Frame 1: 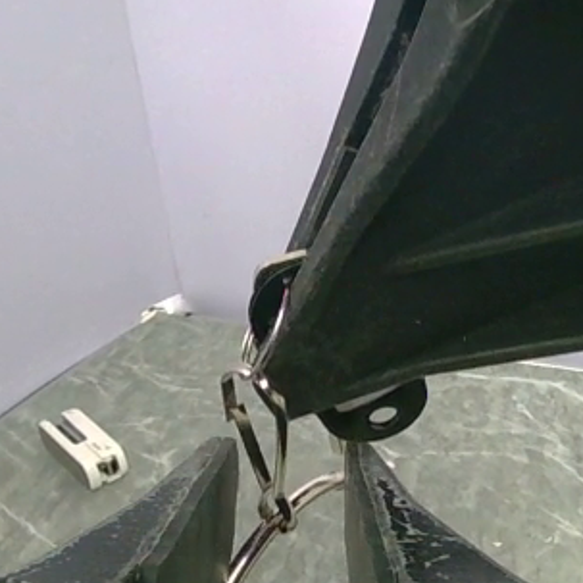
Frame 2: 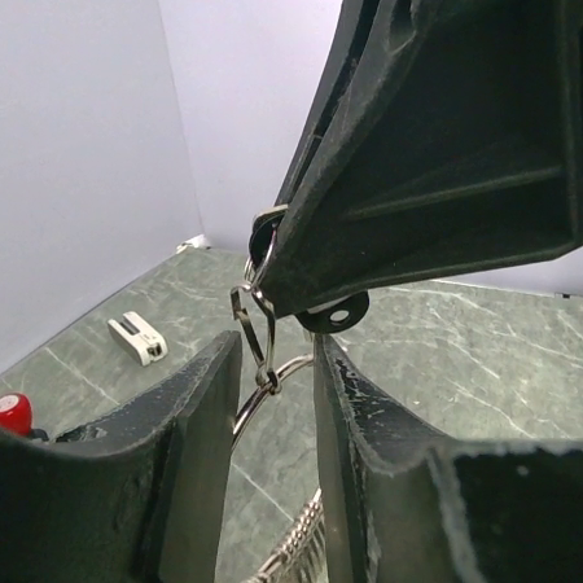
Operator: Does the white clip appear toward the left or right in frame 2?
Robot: left
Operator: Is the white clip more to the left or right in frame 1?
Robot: left
